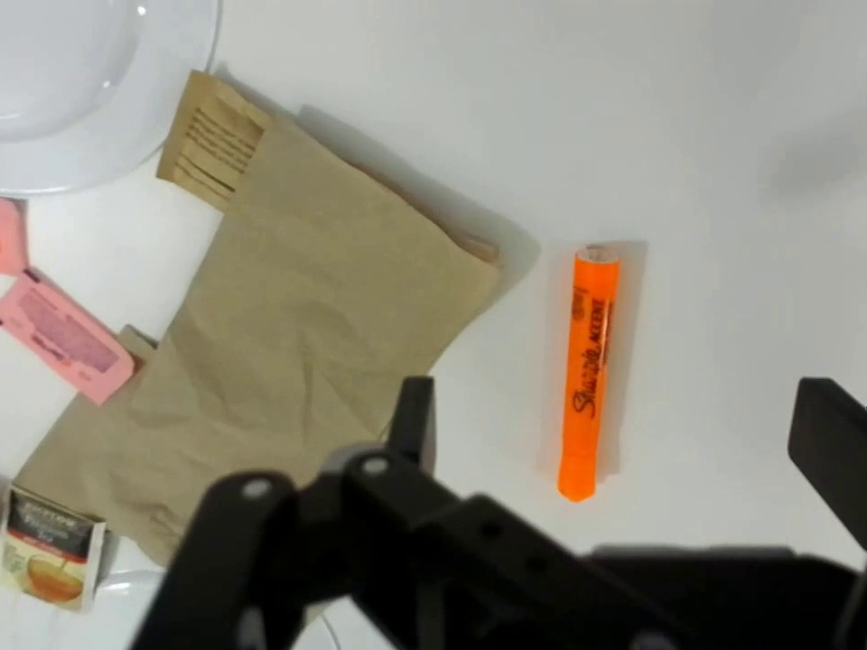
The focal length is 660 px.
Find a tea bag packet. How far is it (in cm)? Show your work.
Location: (54, 550)
Edges: (5, 533), (100, 571)
Span in the image = sqrt((100 - 5)**2 + (571 - 533)**2) = 102 px
Actual span ~ 5.1 cm
Depth = focal length * actual span / span in the image = 660 * 5.1 / 102 = 33.0 cm
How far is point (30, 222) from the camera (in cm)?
27.3
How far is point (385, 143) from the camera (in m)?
0.254
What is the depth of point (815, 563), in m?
0.094
